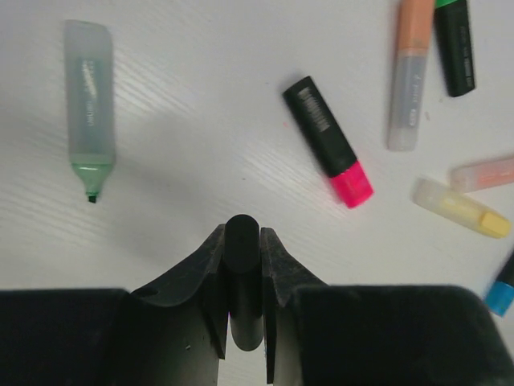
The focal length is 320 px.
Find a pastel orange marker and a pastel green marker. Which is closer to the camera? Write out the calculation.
Pastel orange marker: pixel (416, 12), depth ≈ 22.8 cm
Pastel green marker: pixel (88, 42), depth ≈ 17.5 cm
Compare the depths: 17.5 < 22.8
Closer to the camera: pastel green marker
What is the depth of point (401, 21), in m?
0.234
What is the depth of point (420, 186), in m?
0.279
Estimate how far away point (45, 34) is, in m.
0.175
